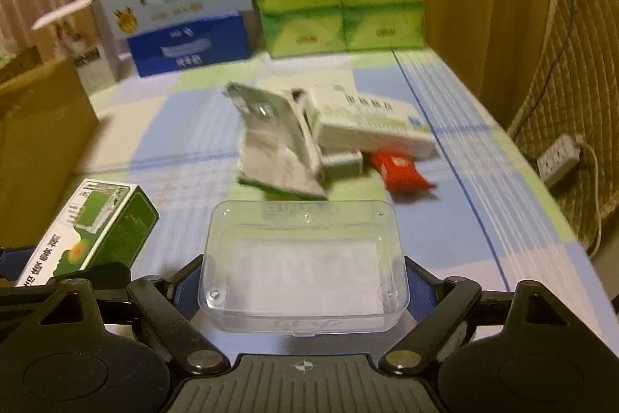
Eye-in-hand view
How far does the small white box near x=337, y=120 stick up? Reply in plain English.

As it sits, the small white box near x=337, y=120 is 6.2 cm tall.

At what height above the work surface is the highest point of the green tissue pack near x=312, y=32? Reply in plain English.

Measured up from the work surface, the highest point of the green tissue pack near x=312, y=32 is at 6.9 cm.

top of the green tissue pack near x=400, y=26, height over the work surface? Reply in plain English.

The top of the green tissue pack near x=400, y=26 is 7.1 cm above the work surface.

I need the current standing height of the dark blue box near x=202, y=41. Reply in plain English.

The dark blue box near x=202, y=41 stands 8.0 cm high.

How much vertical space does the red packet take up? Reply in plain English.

The red packet rises 2.4 cm from the work surface.

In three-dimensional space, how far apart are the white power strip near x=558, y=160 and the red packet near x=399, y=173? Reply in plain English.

Going straight from the white power strip near x=558, y=160 to the red packet near x=399, y=173 covers 56.3 cm.

